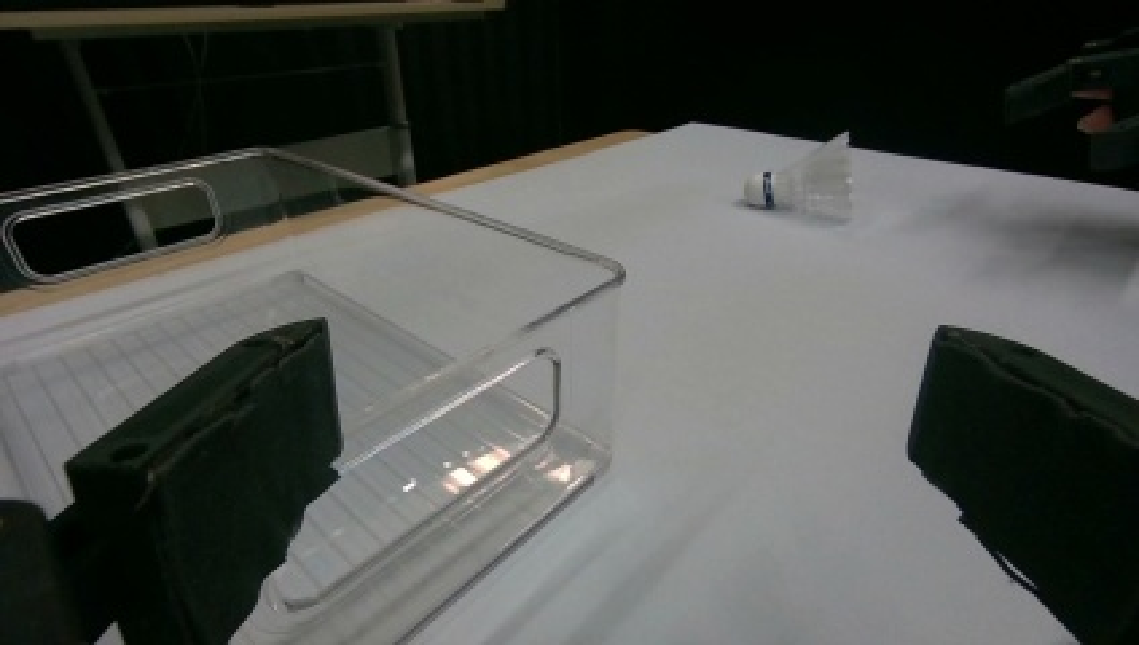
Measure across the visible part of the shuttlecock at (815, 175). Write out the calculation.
True size ≈ 6.8 cm
Endpoints: (757, 174), (850, 177)
Size in pixels = √((850 - 757)² + (177 - 174)²) = 93 px
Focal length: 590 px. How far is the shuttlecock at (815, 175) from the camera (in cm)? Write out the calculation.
Distance = focal length · true size / size in pixels = 590 · 6.8 / 93 = 43.1 cm
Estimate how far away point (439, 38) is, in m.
1.531
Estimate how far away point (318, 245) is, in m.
0.327
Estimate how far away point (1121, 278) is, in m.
0.351
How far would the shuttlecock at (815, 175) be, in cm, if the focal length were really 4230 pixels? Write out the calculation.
Distance = focal length · true size / size in pixels = 4230 · 6.8 / 93 = 309.3 cm
